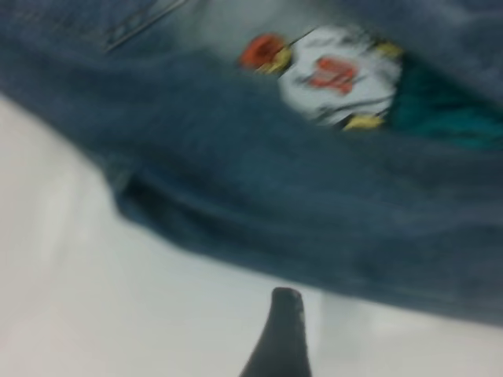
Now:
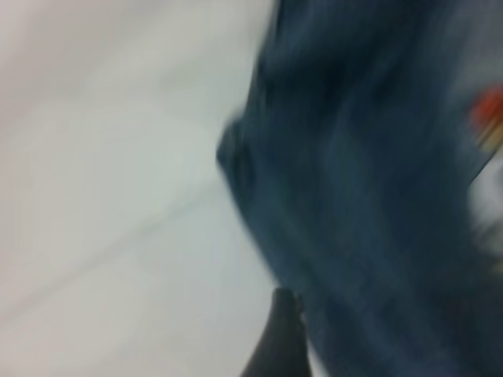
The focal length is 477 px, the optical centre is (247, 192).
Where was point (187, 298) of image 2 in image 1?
out of view
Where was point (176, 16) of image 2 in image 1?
out of view
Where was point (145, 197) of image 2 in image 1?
out of view
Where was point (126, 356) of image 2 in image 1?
out of view
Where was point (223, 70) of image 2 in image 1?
out of view
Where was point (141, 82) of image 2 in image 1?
out of view
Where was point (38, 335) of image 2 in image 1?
out of view
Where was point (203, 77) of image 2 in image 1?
out of view
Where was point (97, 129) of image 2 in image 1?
out of view
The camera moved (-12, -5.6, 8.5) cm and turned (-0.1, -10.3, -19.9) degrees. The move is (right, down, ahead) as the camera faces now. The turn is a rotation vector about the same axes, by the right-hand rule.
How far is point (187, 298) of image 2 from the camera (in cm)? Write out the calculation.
Match in image 1: out of view, so can't triangulate
Depth ≈ 25.6 cm
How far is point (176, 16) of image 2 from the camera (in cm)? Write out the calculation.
Match in image 1: out of view, so can't triangulate
Depth ≈ 30.4 cm
